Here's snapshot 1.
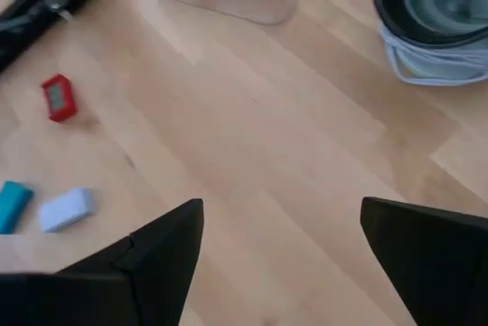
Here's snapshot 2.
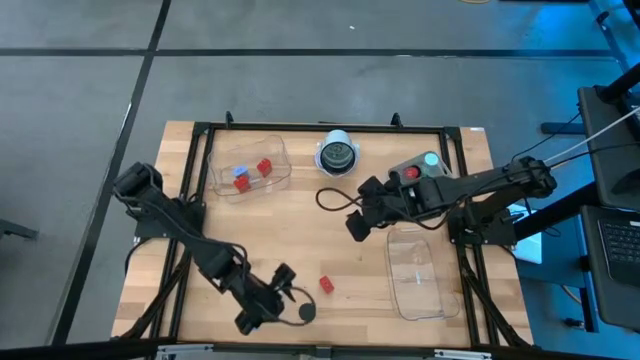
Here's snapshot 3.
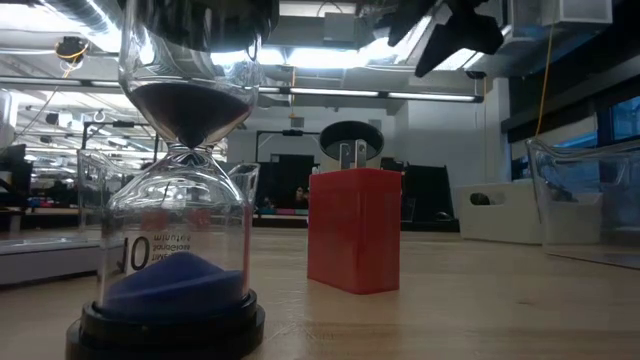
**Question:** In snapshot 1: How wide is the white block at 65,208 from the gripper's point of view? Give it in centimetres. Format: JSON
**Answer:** {"value_cm": 4.0}

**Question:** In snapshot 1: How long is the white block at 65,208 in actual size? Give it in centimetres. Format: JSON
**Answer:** {"value_cm": 6.9}

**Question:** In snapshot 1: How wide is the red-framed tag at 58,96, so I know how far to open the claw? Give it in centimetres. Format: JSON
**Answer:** {"value_cm": 4.0}

